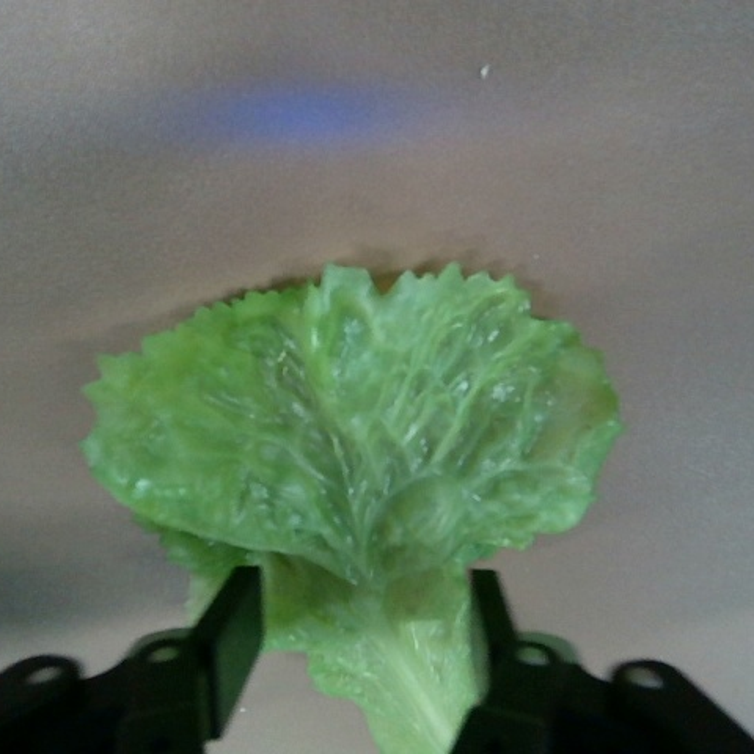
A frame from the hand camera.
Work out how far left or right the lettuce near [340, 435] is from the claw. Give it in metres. 0.004 m left
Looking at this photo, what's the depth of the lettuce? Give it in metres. 0.125 m
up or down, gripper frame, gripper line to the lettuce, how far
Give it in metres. 0.052 m up
